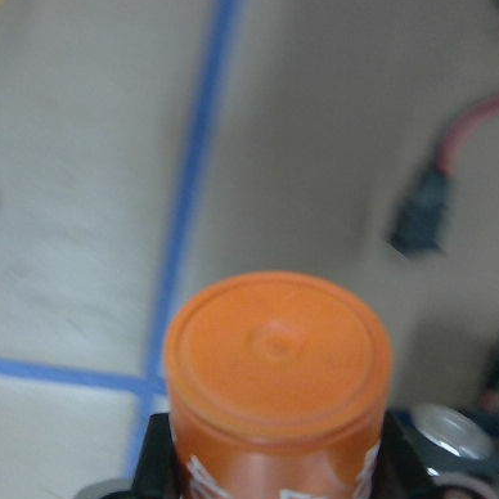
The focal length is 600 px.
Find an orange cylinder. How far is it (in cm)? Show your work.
Position in the image: (278, 358)
Endpoints: (171, 405), (385, 405)
Apparent span = 385 − 171 = 214 px
Physical span ≈ 3.9 cm
Distance = focal length × physical span / apparent span = 600 × 3.9 / 214 = 10.9 cm
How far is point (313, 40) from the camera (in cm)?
23.9
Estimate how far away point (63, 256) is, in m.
0.27
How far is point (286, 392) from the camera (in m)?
0.11
